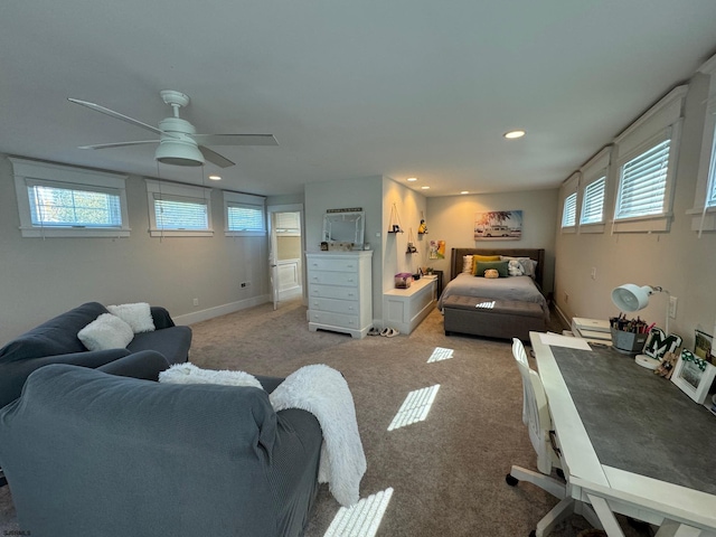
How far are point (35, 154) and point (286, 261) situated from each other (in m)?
4.23

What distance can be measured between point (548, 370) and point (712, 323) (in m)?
0.72

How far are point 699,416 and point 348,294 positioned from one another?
3326mm

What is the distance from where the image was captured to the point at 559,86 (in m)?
1.66

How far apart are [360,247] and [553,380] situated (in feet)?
10.1

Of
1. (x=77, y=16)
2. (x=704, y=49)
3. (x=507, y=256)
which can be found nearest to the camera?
(x=77, y=16)

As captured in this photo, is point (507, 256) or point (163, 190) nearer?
point (163, 190)

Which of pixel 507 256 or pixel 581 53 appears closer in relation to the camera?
pixel 581 53

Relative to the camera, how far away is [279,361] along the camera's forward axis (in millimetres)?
3293

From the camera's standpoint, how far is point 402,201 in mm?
4805

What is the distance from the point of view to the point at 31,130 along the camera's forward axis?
2.30 m

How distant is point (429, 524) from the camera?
1426 millimetres

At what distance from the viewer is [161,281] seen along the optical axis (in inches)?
174

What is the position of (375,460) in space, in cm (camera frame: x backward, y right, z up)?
(-183, 11, -125)

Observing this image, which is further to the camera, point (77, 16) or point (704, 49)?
point (704, 49)

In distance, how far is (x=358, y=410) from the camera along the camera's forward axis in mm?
2355

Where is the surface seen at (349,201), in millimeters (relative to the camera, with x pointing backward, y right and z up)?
(-4289, -128, 1014)

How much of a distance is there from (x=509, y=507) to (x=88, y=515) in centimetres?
188

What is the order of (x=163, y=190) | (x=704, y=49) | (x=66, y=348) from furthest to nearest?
(x=163, y=190), (x=66, y=348), (x=704, y=49)

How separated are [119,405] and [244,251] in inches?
202

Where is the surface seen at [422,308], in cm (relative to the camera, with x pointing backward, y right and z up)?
(-480, 110, -68)

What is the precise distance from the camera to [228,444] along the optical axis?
82cm

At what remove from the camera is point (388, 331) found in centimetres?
418
